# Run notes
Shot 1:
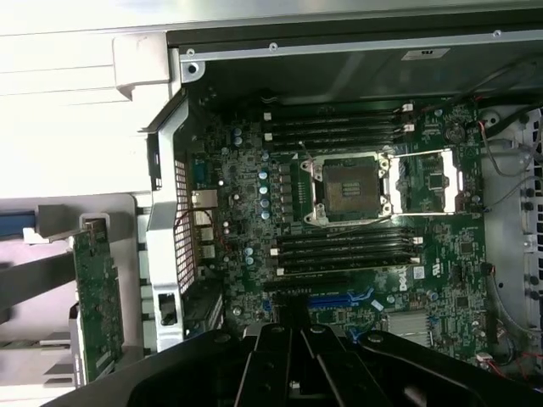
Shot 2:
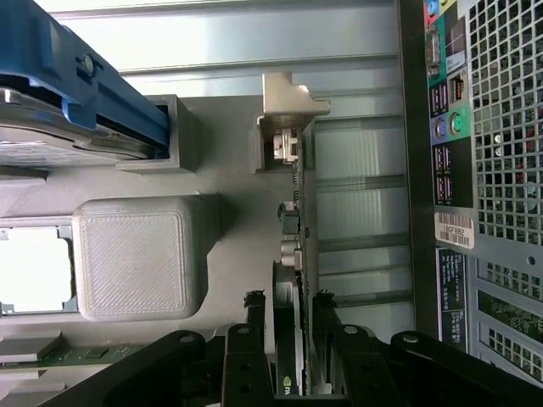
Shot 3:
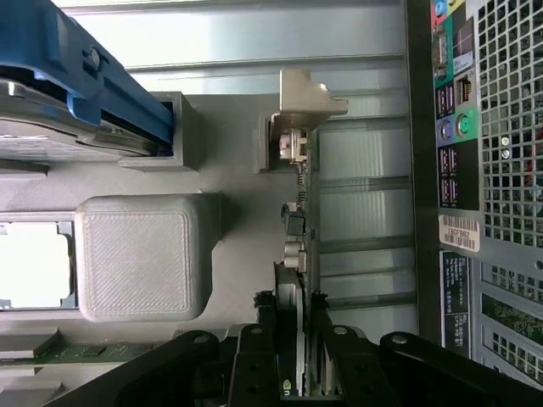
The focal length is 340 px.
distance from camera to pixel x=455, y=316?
8.2 in
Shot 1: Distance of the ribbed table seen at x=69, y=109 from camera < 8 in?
No
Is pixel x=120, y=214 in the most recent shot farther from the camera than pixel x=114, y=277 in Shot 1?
No
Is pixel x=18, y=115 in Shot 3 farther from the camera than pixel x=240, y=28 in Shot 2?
No
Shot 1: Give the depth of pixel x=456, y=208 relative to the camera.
11.9 in
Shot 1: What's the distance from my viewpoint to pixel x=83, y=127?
14.3 in
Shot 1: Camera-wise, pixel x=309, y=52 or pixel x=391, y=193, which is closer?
Pixel x=309, y=52
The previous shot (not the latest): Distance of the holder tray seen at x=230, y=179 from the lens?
8.4 in
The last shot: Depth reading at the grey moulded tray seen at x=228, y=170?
8.3 in
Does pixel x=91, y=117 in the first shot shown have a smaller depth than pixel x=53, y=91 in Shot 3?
No
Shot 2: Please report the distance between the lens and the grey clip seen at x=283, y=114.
3.7 in
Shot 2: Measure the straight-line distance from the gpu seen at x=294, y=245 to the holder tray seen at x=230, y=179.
3.3 in
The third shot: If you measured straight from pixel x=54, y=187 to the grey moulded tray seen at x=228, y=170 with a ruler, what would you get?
4.3 in
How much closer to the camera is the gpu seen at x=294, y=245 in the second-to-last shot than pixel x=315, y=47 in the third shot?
2.5 in
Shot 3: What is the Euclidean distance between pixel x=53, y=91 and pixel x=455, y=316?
9.1 in
